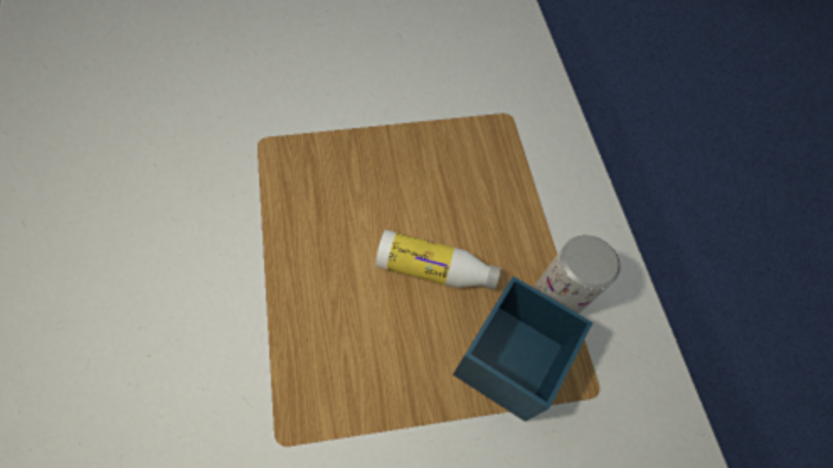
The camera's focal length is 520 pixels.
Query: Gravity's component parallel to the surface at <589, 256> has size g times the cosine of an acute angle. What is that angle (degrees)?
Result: 90
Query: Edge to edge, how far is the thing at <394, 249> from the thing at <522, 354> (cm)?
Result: 1.2
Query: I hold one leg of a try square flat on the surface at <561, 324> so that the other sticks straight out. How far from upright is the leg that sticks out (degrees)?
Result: 90
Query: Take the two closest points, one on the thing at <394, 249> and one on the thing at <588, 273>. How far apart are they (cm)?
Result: 5.1
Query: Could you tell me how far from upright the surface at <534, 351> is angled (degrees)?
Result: 90
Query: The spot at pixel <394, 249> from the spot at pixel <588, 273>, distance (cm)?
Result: 22.8
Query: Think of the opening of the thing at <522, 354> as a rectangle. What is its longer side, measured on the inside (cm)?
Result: 10.2
